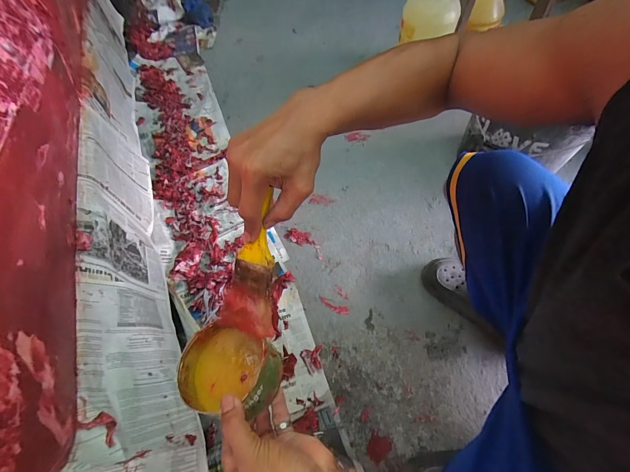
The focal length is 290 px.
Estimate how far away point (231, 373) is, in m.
0.31
